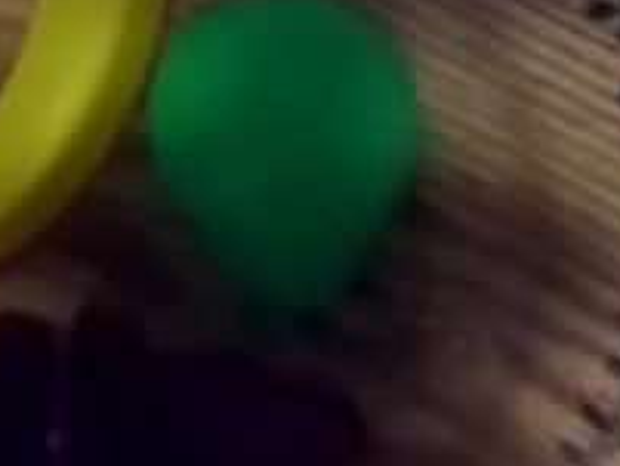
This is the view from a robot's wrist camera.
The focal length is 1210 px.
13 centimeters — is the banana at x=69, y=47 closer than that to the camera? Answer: nope
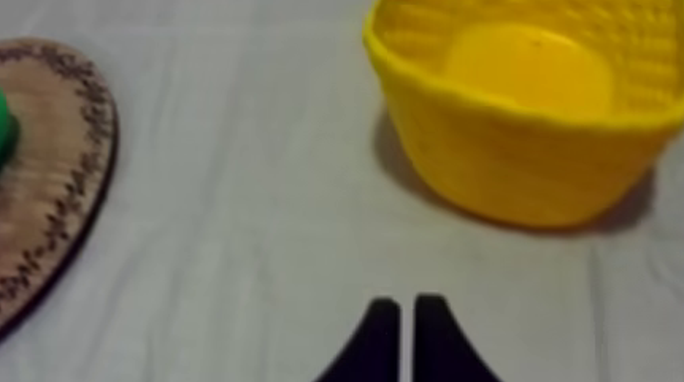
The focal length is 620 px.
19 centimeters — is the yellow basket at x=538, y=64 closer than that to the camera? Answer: nope
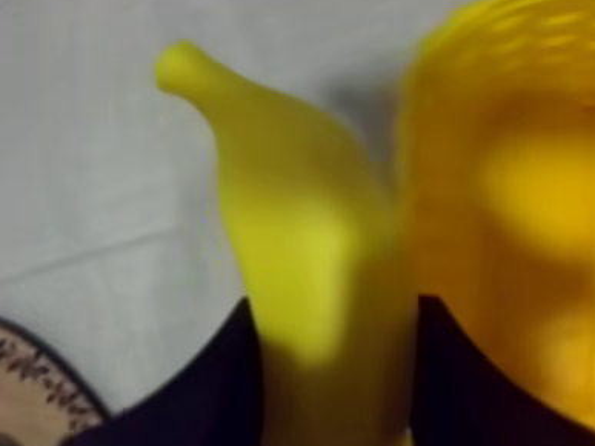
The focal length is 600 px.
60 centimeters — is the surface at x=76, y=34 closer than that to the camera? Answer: yep
